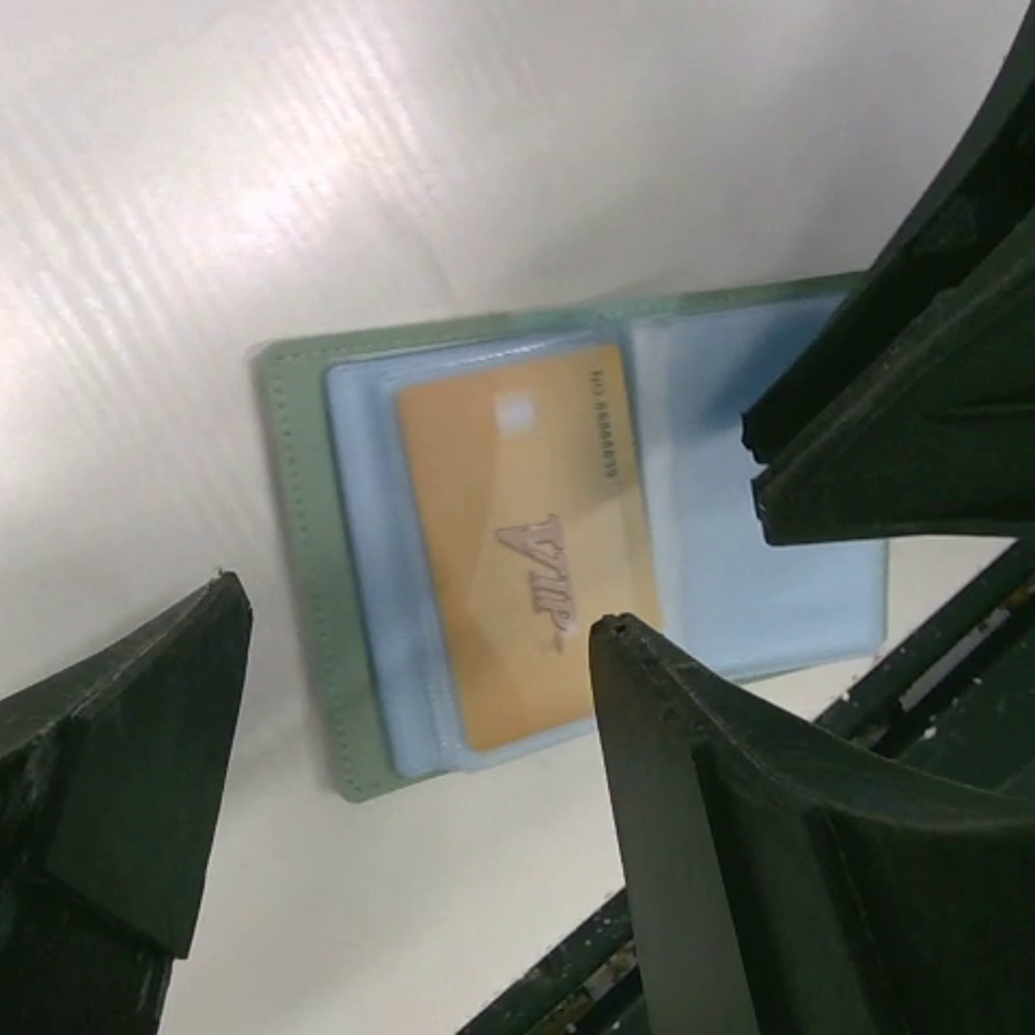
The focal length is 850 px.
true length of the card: 8.4 cm
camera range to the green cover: 17.6 cm
